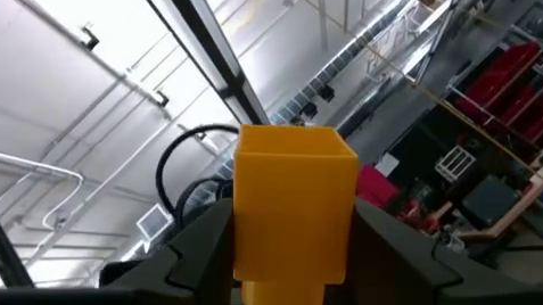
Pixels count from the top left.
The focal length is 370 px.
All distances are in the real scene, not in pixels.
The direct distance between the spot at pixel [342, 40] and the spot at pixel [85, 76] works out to 294 centimeters.
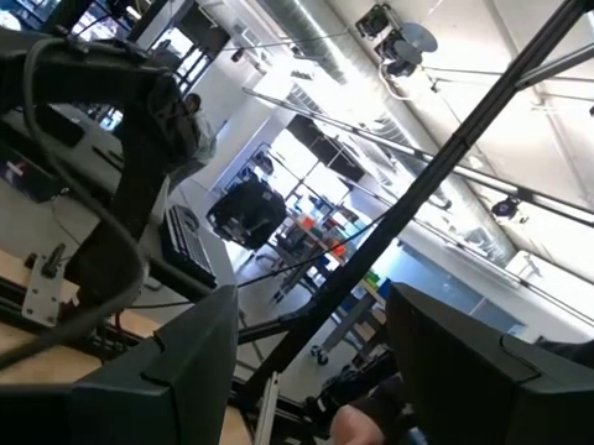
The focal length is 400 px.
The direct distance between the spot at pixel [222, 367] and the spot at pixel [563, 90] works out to 384 centimeters.
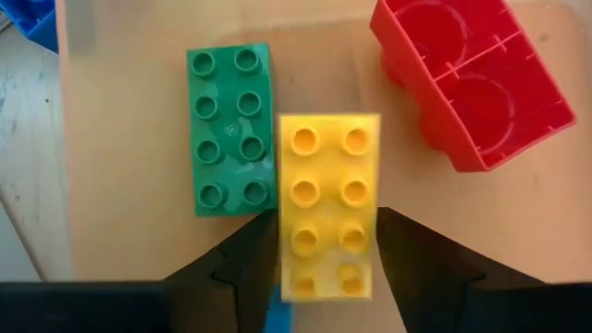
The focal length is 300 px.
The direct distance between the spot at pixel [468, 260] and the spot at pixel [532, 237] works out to 9 centimeters.
